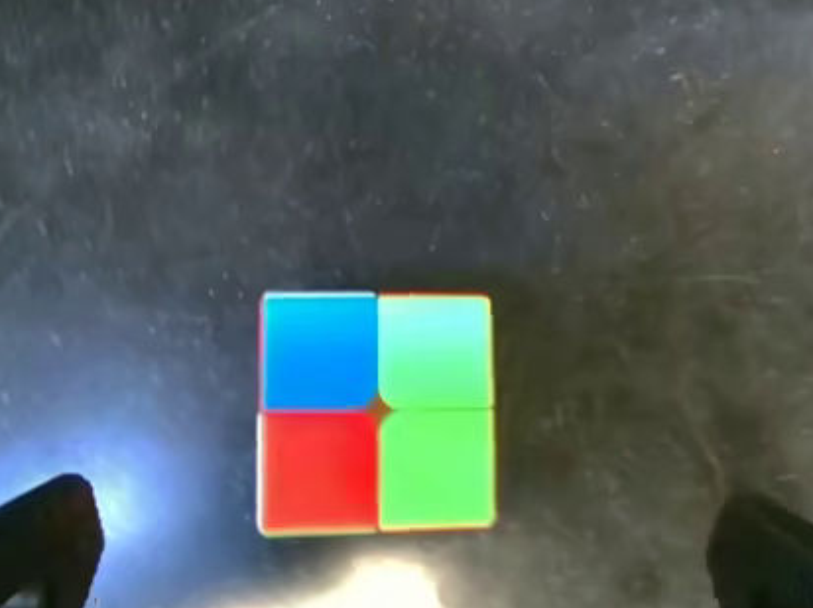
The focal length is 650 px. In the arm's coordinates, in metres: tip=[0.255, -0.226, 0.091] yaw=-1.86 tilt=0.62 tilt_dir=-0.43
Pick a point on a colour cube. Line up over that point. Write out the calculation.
Colour cube: at (376, 461)
Going straight down, the gripper lands at: (391, 463)
Offset right in the picture: about -0.002 m
Offset up in the picture: about 0.001 m
Picture right, in the arm's axes = (cos(yaw), sin(yaw)) = (cos(-1.86), sin(-1.86)) = (-0.285, -0.958)
Picture up, in the arm's axes = (-sin(yaw), cos(yaw)) = (0.958, -0.285)
Move = offset right * picture right + offset up * picture up = -0.002 * (-0.285, -0.958) + 0.001 * (0.958, -0.285) = (0.002, 0.002) m
Target = tip + move = (0.255, -0.226) + (0.002, 0.002) = (0.257, -0.224) m
Length of the move = sqrt(0.002^2 + 0.002^2) = 0.003 m
Already lined up (within 0.02 m)? 0.003 < 0.02, so yes
